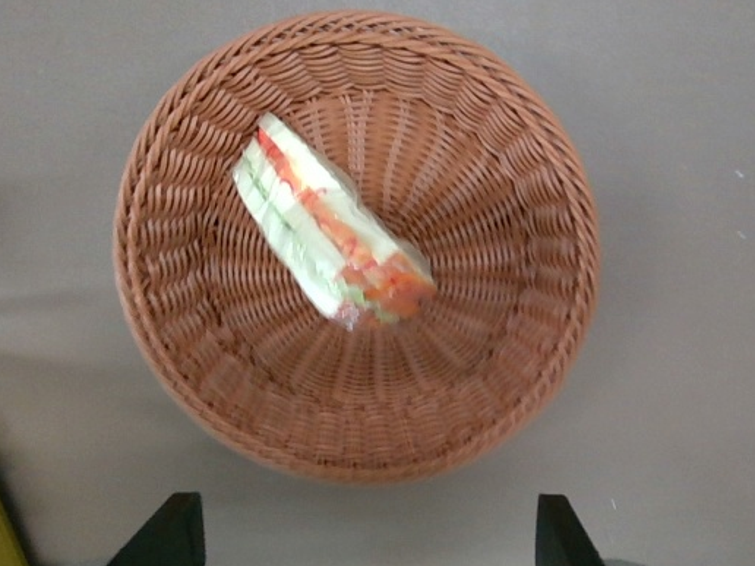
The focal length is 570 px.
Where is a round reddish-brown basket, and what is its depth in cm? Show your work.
Location: (530, 385)
Opposite edges: (114, 247), (597, 247)
Size in pixels = 597 - 114 = 483 px
Physical size ≈ 28.5 cm
Depth = focal length × physical size / size in pixels = 570 × 28.5 / 483 = 33.6 cm
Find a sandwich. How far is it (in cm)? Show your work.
Location: (331, 224)
Opposite edges: (285, 265), (357, 196)
Size in pixels = √((357 - 285)² + (265 - 196)²) = 100 px
Physical size ≈ 5.3 cm
Depth = focal length × physical size / size in pixels = 570 × 5.3 / 100 = 30.2 cm
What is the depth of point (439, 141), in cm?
35.6
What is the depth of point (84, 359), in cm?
41.7
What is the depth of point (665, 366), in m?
0.429
